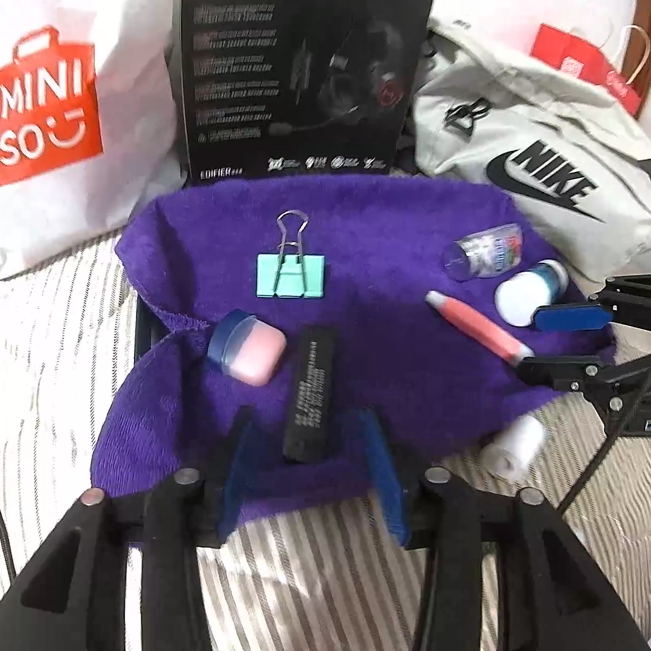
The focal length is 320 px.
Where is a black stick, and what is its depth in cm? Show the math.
Location: (310, 394)
Edge pixels: (292, 393), (331, 396)
Size in the image = sqrt((331 - 292)^2 + (396 - 393)^2) = 39 px
Actual size ≈ 2.0 cm
Depth = focal length * actual size / size in the image = 320 * 2.0 / 39 = 16.4 cm
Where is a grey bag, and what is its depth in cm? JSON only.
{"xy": [549, 176], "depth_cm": 23.3}
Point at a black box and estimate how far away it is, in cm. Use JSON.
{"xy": [301, 71], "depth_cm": 20.5}
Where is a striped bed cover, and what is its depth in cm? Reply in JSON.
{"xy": [317, 562], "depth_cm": 12.9}
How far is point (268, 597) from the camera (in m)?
0.116
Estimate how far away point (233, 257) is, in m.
0.221
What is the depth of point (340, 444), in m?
0.157
